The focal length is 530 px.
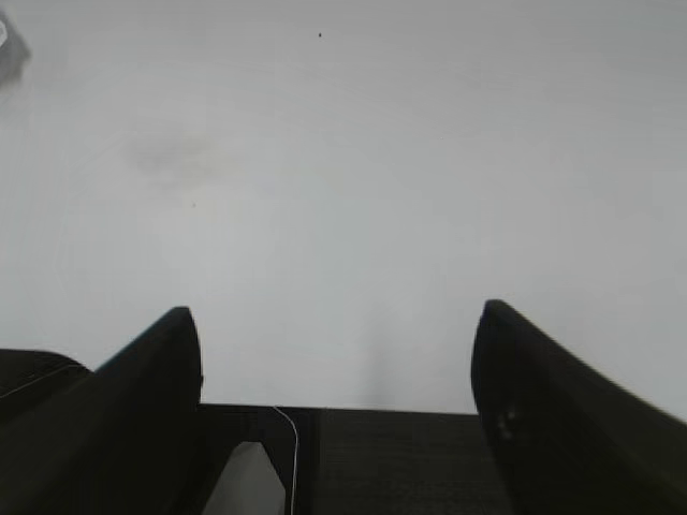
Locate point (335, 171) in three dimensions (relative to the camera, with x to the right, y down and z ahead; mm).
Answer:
(-6, -37, 292)

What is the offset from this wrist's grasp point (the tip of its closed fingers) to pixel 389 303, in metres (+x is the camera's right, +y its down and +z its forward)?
(0.024, 0.009, 0.159)

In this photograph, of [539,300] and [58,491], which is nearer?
[58,491]

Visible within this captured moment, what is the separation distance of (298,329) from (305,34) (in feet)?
0.552

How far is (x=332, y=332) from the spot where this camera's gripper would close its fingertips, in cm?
15.9

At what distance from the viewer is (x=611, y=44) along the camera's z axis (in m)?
0.300

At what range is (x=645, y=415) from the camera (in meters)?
0.077

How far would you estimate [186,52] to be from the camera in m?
0.305

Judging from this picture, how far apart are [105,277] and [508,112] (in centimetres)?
23.8

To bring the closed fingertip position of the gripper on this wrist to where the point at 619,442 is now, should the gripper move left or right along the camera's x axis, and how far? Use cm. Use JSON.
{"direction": "right", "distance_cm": 3.7}

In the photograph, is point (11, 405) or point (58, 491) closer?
point (58, 491)

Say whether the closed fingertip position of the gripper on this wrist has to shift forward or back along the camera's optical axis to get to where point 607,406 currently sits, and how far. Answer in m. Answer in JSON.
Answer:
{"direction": "back", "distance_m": 0.042}

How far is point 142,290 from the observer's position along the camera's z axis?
28.4cm

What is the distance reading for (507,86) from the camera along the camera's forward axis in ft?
0.976

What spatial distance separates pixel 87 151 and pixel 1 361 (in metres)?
0.121

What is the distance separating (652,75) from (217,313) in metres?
0.273

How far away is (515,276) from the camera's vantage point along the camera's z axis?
0.920 feet

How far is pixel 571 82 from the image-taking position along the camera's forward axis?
11.68 inches

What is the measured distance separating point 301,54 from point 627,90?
18.4 cm

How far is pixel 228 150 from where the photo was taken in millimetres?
295

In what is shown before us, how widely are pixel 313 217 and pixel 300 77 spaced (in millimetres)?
82

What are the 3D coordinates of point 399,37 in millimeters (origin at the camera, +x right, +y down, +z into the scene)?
(31, -115, 304)

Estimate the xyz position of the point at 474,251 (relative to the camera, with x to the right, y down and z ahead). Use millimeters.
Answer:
(69, 7, 283)

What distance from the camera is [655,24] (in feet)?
0.987
